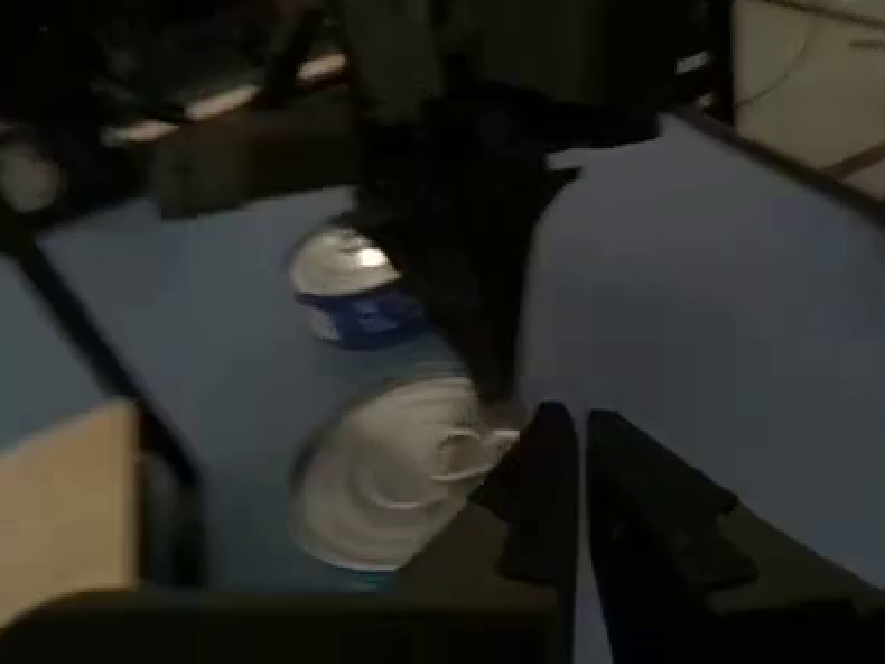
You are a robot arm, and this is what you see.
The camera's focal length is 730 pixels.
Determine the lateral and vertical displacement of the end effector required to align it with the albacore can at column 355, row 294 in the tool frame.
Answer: Left 8.7 cm, down 4.5 cm
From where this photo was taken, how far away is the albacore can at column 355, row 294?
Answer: Roughly 32.7 cm
